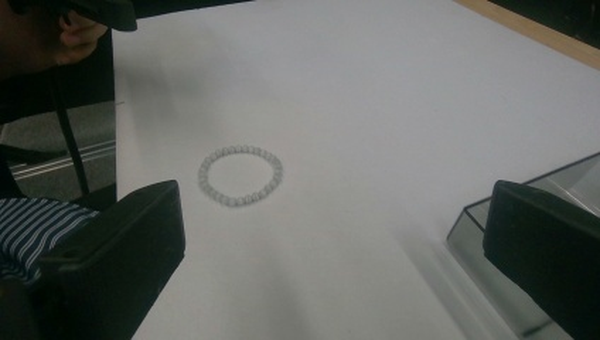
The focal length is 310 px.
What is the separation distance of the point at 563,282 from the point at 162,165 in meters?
0.259

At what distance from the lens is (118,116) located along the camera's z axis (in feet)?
0.992

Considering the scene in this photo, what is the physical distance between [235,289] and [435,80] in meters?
0.297

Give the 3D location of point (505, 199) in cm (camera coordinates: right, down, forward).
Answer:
(5.4, 0.8, 8.0)

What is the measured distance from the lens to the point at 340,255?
0.201 meters

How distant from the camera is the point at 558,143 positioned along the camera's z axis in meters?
0.267

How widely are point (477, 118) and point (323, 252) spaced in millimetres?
207

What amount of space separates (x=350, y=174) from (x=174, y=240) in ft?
0.596

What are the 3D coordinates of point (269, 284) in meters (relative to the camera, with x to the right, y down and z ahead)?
(-0.018, 0.070, 0.189)

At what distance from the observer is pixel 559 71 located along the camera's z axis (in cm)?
34.2

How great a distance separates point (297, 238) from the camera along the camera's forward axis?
0.210 metres

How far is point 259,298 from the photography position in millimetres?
183

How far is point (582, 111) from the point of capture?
11.63 inches

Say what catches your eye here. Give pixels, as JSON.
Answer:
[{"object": "bracelet", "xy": [241, 174]}]

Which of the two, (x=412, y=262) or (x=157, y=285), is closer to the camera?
(x=157, y=285)

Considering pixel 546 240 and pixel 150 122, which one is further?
pixel 150 122

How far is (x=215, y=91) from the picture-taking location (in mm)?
329

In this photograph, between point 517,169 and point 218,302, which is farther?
point 517,169
